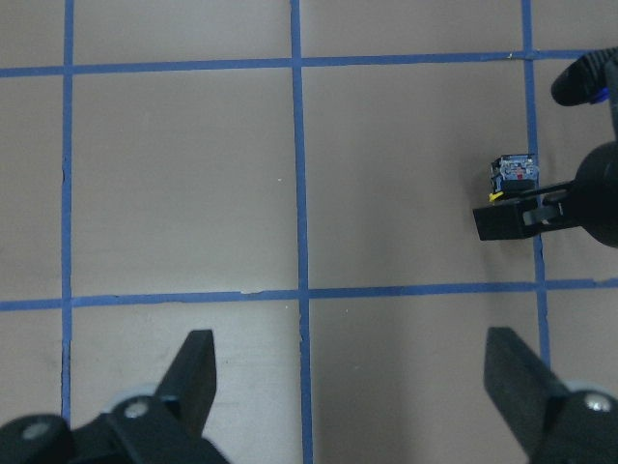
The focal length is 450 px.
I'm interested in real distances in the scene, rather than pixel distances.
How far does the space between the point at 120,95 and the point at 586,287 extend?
512 mm

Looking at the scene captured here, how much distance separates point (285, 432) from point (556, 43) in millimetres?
483

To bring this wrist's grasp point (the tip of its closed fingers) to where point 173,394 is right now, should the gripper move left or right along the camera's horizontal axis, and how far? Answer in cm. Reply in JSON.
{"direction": "left", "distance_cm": 4.6}

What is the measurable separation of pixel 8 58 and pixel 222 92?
22.6cm

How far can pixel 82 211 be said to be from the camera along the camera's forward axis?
455 mm

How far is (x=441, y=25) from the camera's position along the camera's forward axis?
1.535ft

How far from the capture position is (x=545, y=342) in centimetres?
44.9

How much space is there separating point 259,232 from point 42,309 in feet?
0.75

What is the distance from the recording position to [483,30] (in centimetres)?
46.8

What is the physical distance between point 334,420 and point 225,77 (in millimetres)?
362

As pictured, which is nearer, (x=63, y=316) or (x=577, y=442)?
(x=577, y=442)

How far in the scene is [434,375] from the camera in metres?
0.45

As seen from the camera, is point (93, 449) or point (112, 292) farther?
point (112, 292)

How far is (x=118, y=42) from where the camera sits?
1.526 feet

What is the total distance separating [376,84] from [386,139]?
5.8cm

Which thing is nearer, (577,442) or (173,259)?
(577,442)

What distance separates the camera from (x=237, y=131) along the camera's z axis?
46.0cm

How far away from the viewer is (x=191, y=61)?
464mm

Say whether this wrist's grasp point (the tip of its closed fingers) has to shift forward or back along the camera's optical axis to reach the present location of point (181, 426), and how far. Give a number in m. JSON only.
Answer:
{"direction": "back", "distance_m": 0.065}

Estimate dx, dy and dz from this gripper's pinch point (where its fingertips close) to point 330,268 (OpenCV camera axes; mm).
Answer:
(3, -1, 293)

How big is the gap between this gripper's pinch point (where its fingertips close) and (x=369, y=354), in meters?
0.30

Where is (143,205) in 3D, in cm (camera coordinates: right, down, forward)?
(-17.4, -2.5, 45.6)

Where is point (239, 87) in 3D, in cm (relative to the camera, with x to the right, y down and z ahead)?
(-7.8, -14.6, 46.3)

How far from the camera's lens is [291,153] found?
1.507 feet

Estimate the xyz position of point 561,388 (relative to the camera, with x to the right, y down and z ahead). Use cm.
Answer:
(5.9, 3.8, 10.8)
